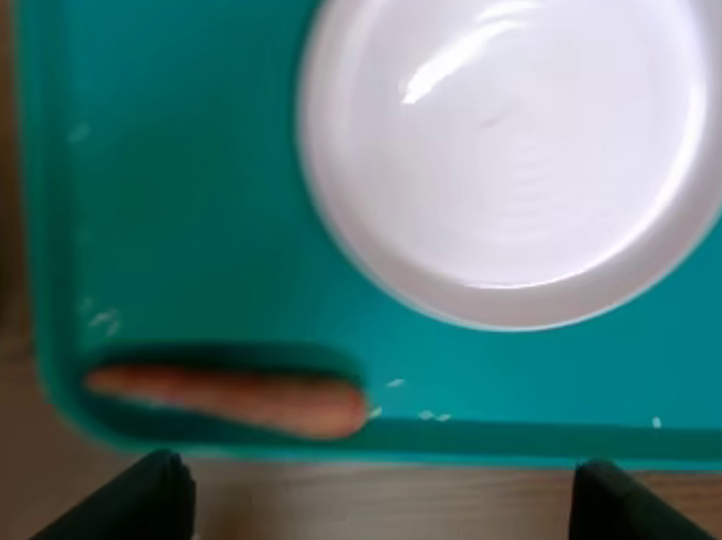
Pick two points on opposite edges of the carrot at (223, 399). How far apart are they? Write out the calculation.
Actual span ≈ 12.6 cm
Edge pixels: (88, 388), (366, 412)
Span in pixels = √((366 - 88)² + (412 - 388)²) = 279 px
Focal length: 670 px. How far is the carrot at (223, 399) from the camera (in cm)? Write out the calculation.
Depth = focal length · actual span / span in pixels = 670 · 12.6 / 279 = 30.3 cm
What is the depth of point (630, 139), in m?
0.30
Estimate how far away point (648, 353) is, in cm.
33.0
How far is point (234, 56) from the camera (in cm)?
27.6
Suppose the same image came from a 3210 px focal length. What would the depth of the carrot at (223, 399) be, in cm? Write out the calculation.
Depth = focal length · actual span / span in pixels = 3210 · 12.6 / 279 = 145.0 cm
